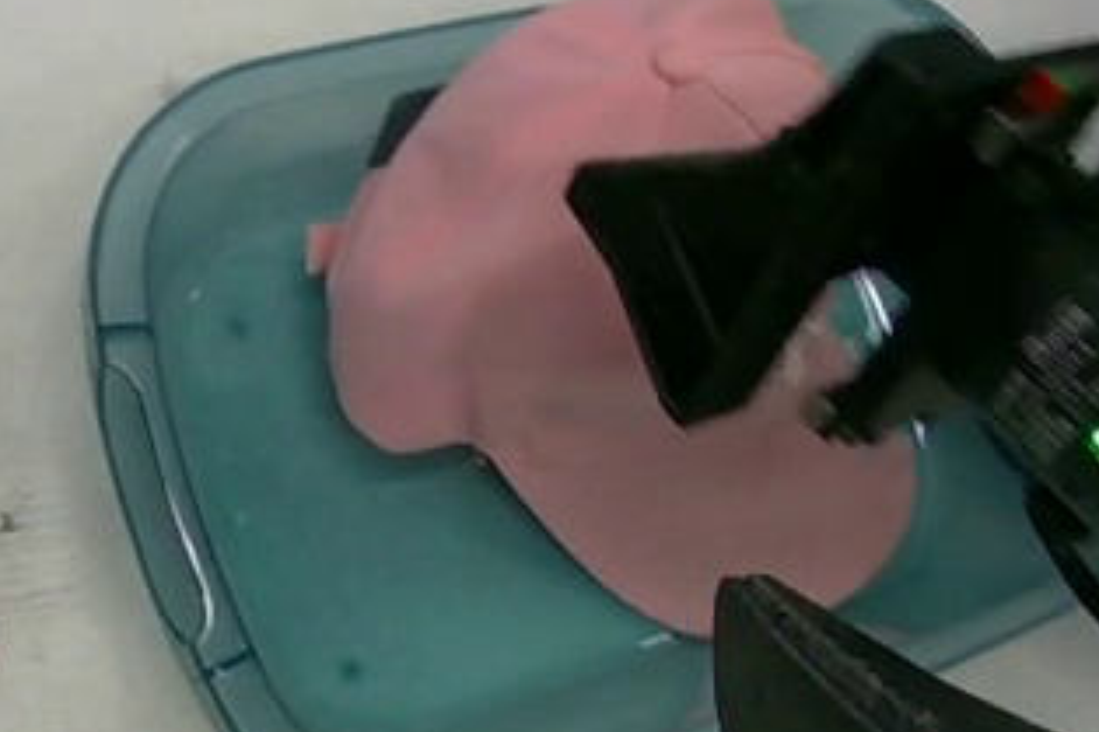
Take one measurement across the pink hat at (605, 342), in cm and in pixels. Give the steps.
Real size: about 22.1 cm
Edges: (530, 20), (671, 624)
Size in pixels = sqrt((671 - 530)^2 + (624 - 20)^2) = 620 px
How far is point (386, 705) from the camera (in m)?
0.479
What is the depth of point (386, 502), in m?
0.495
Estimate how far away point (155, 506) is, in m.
0.391
